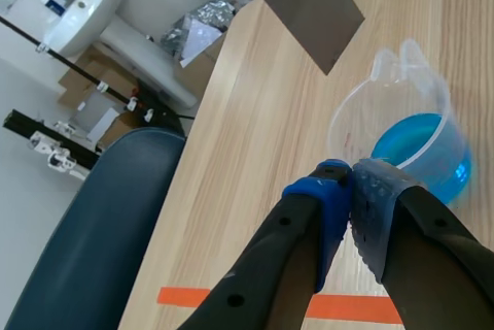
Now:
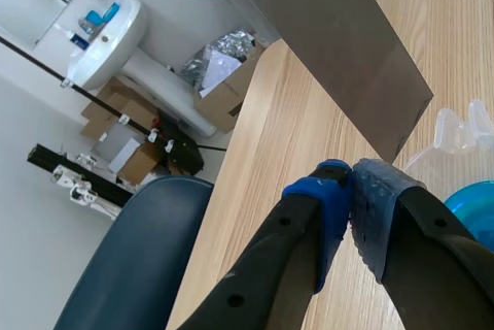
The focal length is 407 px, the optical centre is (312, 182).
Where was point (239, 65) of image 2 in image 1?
[219, 35]
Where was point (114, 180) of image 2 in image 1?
[93, 149]
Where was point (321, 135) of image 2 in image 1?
[286, 87]
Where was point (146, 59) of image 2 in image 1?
[125, 27]
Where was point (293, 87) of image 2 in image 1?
[263, 45]
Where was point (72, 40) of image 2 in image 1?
[47, 5]
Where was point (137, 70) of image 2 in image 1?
[115, 38]
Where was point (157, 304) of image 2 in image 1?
[133, 248]
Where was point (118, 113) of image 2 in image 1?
[97, 81]
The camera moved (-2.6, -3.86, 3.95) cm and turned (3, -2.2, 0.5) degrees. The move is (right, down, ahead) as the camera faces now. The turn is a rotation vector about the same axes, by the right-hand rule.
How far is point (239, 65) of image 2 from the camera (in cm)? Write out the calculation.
Match in image 1: (219, 35)
Lens distortion: small
With the camera's turn undone = (219, 35) rotated by (-3, 2.2, -0.5) degrees = (236, 60)
Shift in y = 60 − 65 = -5 px, too small to triangulate
Depth ≈ 203.7 cm
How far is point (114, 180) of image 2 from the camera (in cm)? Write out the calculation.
Match in image 1: (93, 149)
Lens distortion: small
With the camera's turn undone = (93, 149) rotated by (-3, 2.2, -0.5) degrees = (113, 173)
Shift in y = 173 − 180 = -7 px, too small to triangulate
Depth ≈ 189.7 cm
